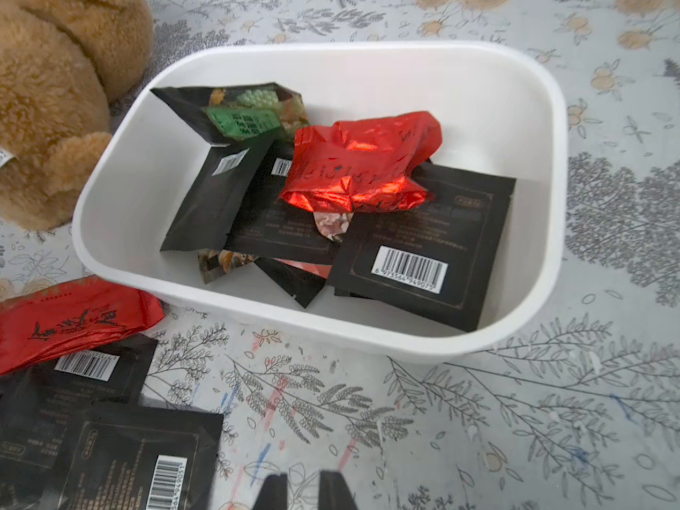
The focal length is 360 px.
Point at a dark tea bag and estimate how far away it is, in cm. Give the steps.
Position in the image: (416, 259)
Endpoints: (353, 218), (494, 256)
Size in pixels = sqrt((494 - 353)**2 + (256 - 218)**2) = 146 px
True size ~ 7.7 cm
Depth = focal length * true size / size in pixels = 360 * 7.7 / 146 = 19.0 cm
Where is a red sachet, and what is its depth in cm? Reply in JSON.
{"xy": [83, 312], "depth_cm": 22.8}
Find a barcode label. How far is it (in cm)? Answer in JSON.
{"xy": [165, 486], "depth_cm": 18.6}
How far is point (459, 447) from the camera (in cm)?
17.5
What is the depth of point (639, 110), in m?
0.23
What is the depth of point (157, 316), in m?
0.23
